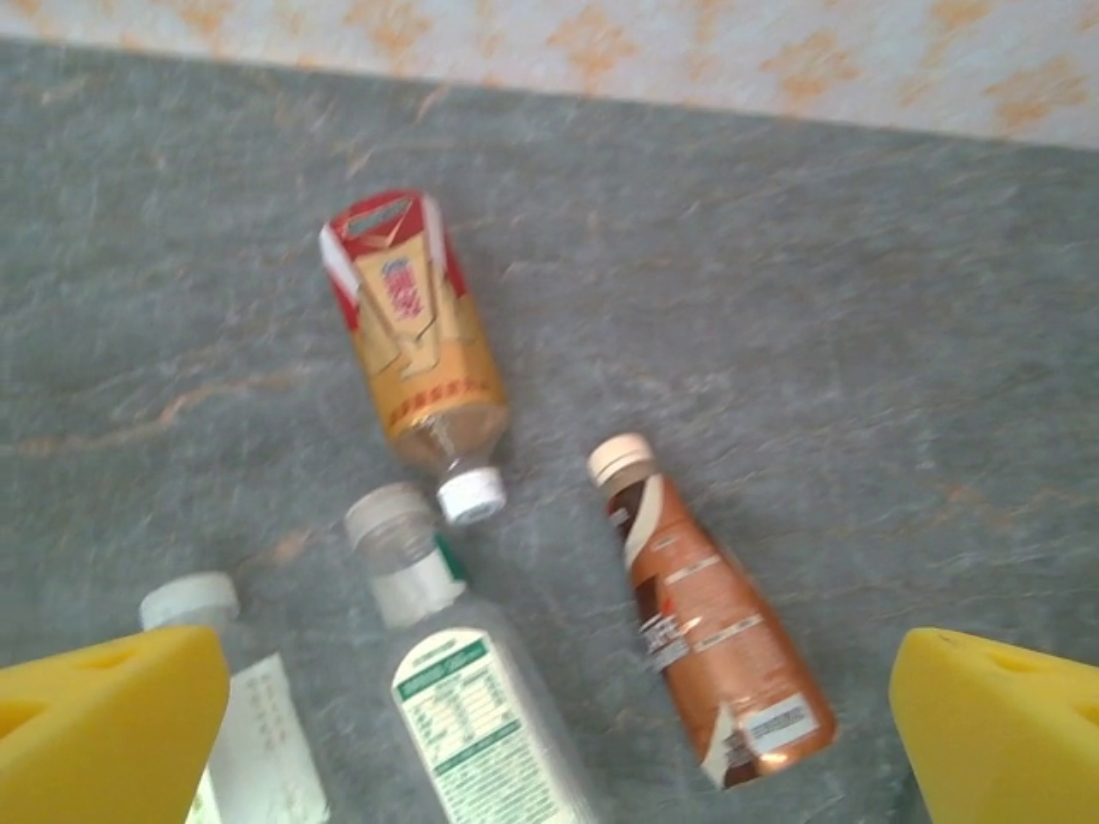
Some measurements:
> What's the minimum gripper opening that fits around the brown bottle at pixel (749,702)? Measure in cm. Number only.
5.4
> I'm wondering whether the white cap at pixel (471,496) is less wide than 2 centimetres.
no
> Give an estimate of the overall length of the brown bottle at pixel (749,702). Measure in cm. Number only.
16.2
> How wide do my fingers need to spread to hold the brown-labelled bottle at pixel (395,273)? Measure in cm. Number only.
6.3
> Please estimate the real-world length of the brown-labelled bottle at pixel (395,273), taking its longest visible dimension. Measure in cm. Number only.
18.4
